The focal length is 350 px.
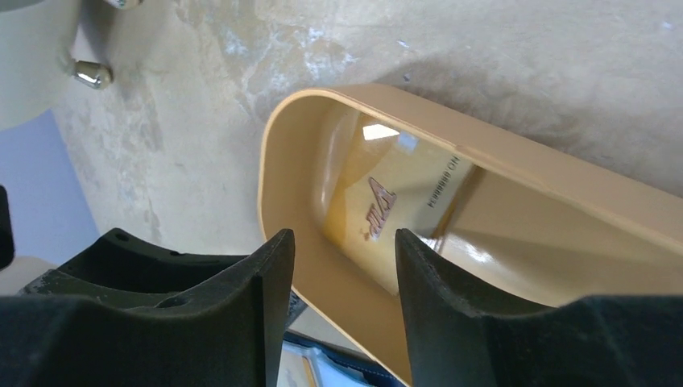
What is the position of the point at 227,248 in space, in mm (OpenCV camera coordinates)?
(-105, 43, 305)

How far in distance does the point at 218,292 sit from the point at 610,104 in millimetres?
124

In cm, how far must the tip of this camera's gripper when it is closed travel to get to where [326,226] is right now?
4.0

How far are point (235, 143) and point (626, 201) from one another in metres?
0.220

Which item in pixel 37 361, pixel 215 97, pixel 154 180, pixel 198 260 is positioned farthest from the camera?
pixel 154 180

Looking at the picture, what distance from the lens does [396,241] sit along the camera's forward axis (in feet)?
0.464

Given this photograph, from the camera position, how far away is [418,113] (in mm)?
119

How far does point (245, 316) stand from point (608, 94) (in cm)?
12.1

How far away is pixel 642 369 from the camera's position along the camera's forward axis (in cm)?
3.0

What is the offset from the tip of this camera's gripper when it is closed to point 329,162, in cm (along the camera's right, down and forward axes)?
(-0.8, -3.4, 2.7)

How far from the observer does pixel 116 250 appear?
0.198 m

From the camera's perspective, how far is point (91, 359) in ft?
0.118

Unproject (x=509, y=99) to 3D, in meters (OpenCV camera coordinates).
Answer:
(0.058, -0.036, 0.124)

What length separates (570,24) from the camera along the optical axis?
106mm

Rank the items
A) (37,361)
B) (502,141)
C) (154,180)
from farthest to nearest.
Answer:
(154,180), (502,141), (37,361)

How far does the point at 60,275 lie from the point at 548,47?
21.5 centimetres

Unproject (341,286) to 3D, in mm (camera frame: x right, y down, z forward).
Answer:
(-4, 44, 179)

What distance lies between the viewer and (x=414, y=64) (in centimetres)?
14.3

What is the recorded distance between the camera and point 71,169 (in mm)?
622

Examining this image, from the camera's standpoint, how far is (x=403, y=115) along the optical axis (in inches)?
4.45

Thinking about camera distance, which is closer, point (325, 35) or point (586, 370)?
point (586, 370)

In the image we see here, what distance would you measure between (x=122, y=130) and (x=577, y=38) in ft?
1.376

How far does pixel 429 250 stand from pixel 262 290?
0.055 metres

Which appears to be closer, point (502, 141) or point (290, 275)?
point (502, 141)

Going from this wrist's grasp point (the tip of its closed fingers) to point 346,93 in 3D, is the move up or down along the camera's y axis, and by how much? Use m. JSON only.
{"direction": "up", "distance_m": 0.052}

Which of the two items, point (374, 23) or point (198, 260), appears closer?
point (374, 23)

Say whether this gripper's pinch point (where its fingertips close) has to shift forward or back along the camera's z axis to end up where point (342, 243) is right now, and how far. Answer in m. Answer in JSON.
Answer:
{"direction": "forward", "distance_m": 0.036}
